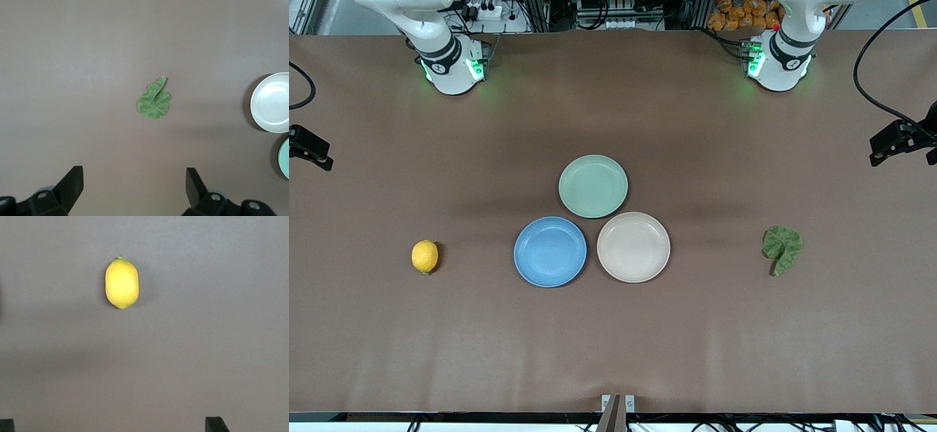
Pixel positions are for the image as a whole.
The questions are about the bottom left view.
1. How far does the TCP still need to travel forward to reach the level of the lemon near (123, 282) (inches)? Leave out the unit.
16
